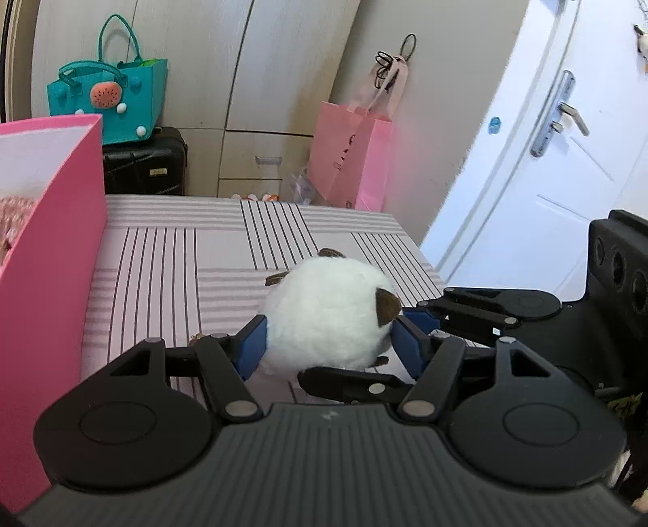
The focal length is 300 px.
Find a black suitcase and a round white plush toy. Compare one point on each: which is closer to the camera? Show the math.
Black suitcase: pixel (146, 166), depth ≈ 66.4 cm
Round white plush toy: pixel (328, 316), depth ≈ 14.2 cm
Compare the depths: 14.2 < 66.4
Answer: round white plush toy
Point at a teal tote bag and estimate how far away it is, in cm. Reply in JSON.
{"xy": [109, 97], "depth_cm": 50.1}
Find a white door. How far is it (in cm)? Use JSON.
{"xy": [547, 162], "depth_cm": 55.4}
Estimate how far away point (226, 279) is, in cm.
25.0
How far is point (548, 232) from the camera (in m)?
0.739
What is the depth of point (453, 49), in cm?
49.8
